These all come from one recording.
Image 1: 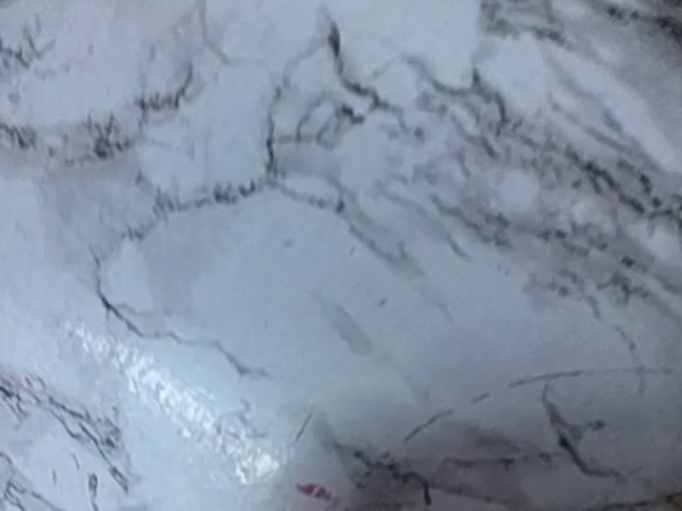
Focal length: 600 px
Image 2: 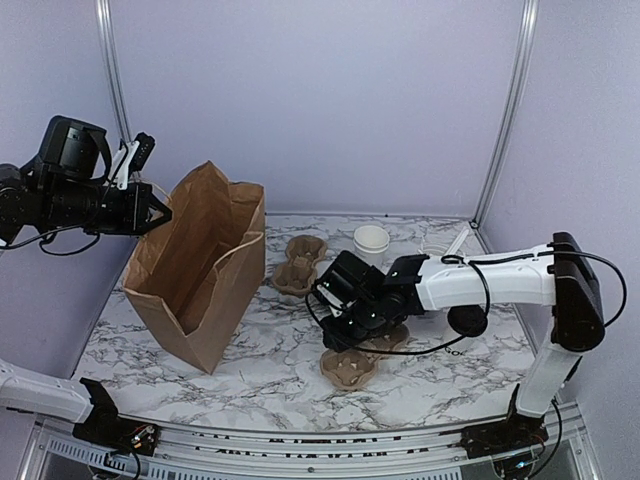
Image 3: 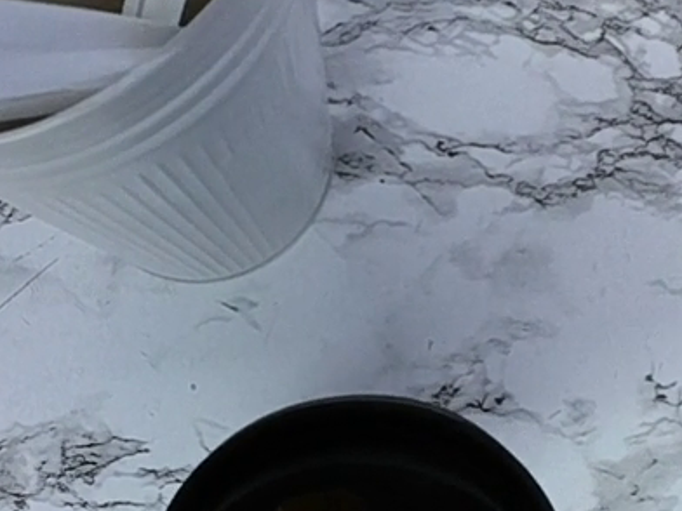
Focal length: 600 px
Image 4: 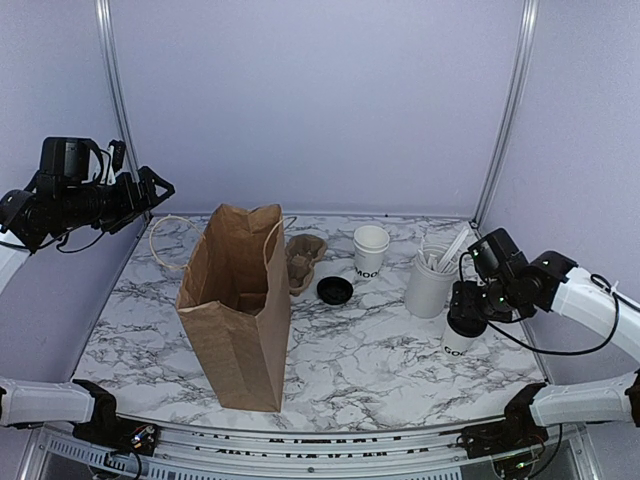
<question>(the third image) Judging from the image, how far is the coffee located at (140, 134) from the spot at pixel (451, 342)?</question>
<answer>Approx. 6.3 inches</answer>
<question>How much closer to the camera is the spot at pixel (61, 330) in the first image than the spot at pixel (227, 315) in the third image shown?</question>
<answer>2.5 inches</answer>
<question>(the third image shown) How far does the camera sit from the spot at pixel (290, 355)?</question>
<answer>Approx. 8.8 inches</answer>
